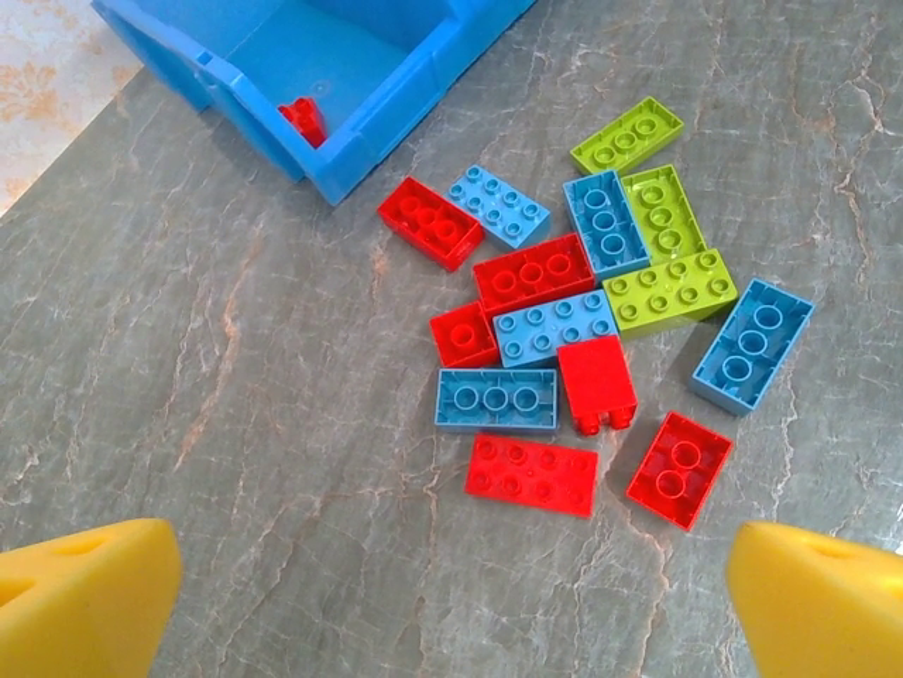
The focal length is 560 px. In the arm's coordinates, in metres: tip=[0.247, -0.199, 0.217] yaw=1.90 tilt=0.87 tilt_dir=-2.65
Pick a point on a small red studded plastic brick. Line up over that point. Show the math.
Small red studded plastic brick: at (518, 472)
Going straight down, the gripper lands at: (539, 566)
Gap right in the picture ≈ -0.006 m
Gap up in the picture ≈ 0.044 m
Picture right, in the arm's axes = (cos(yaw), sin(yaw)) = (cos(1.90), sin(1.90)) = (-0.323, 0.946)
Picture up, in the arm's axes = (-sin(yaw), cos(yaw)) = (-0.946, -0.323)
Move = gap right * picture right + gap up * picture up = -0.006 * (-0.323, 0.946) + 0.044 * (-0.946, -0.323) = (-0.040, -0.020) m
Target = tip + move = (0.247, -0.199) + (-0.040, -0.020) = (0.207, -0.219) m
Length of the move = sqrt((-0.040)^2 + (-0.020)^2) = 0.045 m
Lined up already (within 0.02 m)? 0.045 >= 0.02, so no
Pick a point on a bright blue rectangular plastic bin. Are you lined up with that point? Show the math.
Bright blue rectangular plastic bin: at (374, 62)
Going straight down, the gripper lands at: (539, 566)
Gap right in the picture ≈ -0.100 m
Gap up in the picture ≈ 0.370 m
Picture right, in the arm's axes = (cos(yaw), sin(yaw)) = (cos(1.90), sin(1.90)) = (-0.323, 0.946)
Picture up, in the arm's axes = (-sin(yaw), cos(yaw)) = (-0.946, -0.323)
Move = gap right * picture right + gap up * picture up = -0.100 * (-0.323, 0.946) + 0.370 * (-0.946, -0.323) = (-0.318, -0.214) m
Target = tip + move = (0.247, -0.199) + (-0.318, -0.214) = (-0.071, -0.413) m
Length of the move = sqrt((-0.318)^2 + (-0.214)^2) = 0.383 m
Lined up (within 0.02 m)? 0.383 >= 0.02, so no
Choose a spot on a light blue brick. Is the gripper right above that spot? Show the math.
Light blue brick: at (531, 332)
Going straight down, the gripper lands at: (539, 566)
Gap right in the picture ≈ 0.006 m
Gap up in the picture ≈ 0.119 m
Picture right, in the arm's axes = (cos(yaw), sin(yaw)) = (cos(1.90), sin(1.90)) = (-0.323, 0.946)
Picture up, in the arm's axes = (-sin(yaw), cos(yaw)) = (-0.946, -0.323)
Move = gap right * picture right + gap up * picture up = 0.006 * (-0.323, 0.946) + 0.119 * (-0.946, -0.323) = (-0.115, -0.033) m
Target = tip + move = (0.247, -0.199) + (-0.115, -0.033) = (0.132, -0.232) m
Length of the move = sqrt((-0.115)^2 + (-0.033)^2) = 0.120 m
Lined up (within 0.02 m)? 0.120 >= 0.02, so no
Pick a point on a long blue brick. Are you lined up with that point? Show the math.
Long blue brick: at (764, 328)
Going straight down, the gripper lands at: (539, 566)
Gap right in the picture ≈ 0.121 m
Gap up in the picture ≈ 0.108 m
Picture right, in the arm's axes = (cos(yaw), sin(yaw)) = (cos(1.90), sin(1.90)) = (-0.323, 0.946)
Picture up, in the arm's axes = (-sin(yaw), cos(yaw)) = (-0.946, -0.323)
Move = gap right * picture right + gap up * picture up = 0.121 * (-0.323, 0.946) + 0.108 * (-0.946, -0.323) = (-0.141, 0.080) m
Target = tip + move = (0.247, -0.199) + (-0.141, 0.080) = (0.106, -0.119) m
Length of the move = sqrt((-0.141)^2 + 0.080^2) = 0.162 m
Lined up (within 0.02 m)? 0.162 >= 0.02, so no
